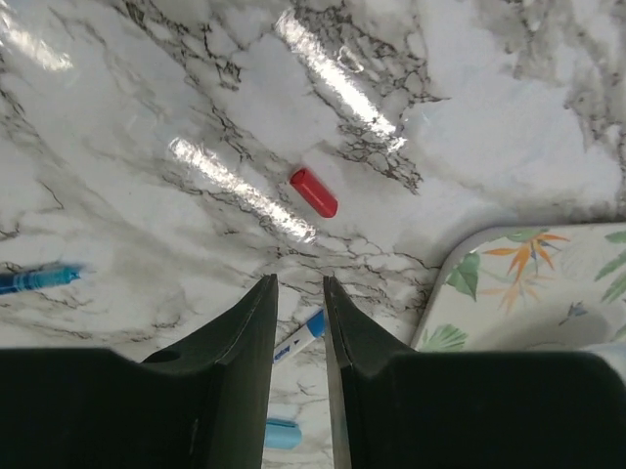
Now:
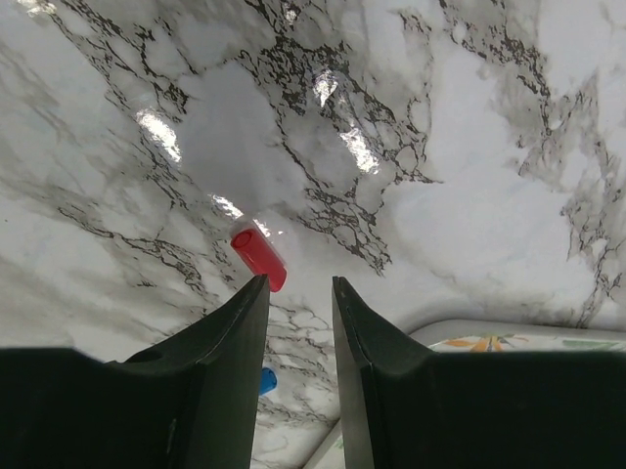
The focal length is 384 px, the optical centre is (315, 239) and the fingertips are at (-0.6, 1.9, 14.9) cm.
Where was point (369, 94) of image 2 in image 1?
[371, 36]
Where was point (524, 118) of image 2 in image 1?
[505, 27]
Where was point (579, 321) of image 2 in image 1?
[617, 214]
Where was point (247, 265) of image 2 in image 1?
[307, 200]
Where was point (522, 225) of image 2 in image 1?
[532, 124]
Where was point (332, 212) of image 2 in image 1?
[363, 142]
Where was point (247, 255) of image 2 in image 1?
[304, 189]
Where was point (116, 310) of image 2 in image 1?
[212, 258]
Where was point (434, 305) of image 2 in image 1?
[471, 216]
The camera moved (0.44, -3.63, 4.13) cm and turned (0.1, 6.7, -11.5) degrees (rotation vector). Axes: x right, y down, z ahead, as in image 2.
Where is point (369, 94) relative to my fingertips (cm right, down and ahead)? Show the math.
In image 1: (371, 36)
Lens distortion: small
With the camera's turn undone = (371, 36) rotated by (-0.1, -6.7, 11.5) degrees = (364, 51)
Disparity in y = 51 - 94 = -43 px
Pixels from centre = 51 - 239 = -188 px
Depth = (focal length * move down - pixels from centre * move ahead) / disparity = (384 * (-3.63) - (-188) * 4.13) / (-43) = (-1393.92 - (-776.44)) / (-43) = -617.48 / (-43) = 14.4 cm
Right of the camera = (x - centre x) * depth / focal length = (369 - 315) * 14.4 / 384 = 2.0 cm
Down from the camera = (y - centre y) * depth / focal length = (94 - 239) * 14.4 / 384 = -5.4 cm
From the fingertips = (right, down, depth) - fingertips = (2.0, -5.4, 14.4) - (-0.6, 1.9, 14.9) = (2.6, -7.3, -0.5) cm
Would closing now pinch that exact spot? no
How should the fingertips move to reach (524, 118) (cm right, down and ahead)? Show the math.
In image 1: (505, 27)
Lens distortion: small
With the camera's turn undone = (505, 27) rotated by (-0.1, -6.7, 11.5) degrees = (487, 75)
Disparity in y = 75 - 118 = -43 px
Pixels from centre = 75 - 239 = -164 px
Depth = (focal length * move down - pixels from centre * move ahead) / disparity = (384 * (-3.63) - (-164) * 4.13) / (-43) = (-1393.92 - (-677.32)) / (-43) = -716.6 / (-43) = 16.7 cm
Right of the camera = (x - centre x) * depth / focal length = (524 - 315) * 16.7 / 384 = 9.1 cm
Down from the camera = (y - centre y) * depth / focal length = (118 - 239) * 16.7 / 384 = -5.3 cm
From the fingertips = (right, down, depth) - fingertips = (9.1, -5.3, 16.7) - (-0.6, 1.9, 14.9) = (9.7, -7.2, 1.8) cm
Would closing now pinch that exact spot? no
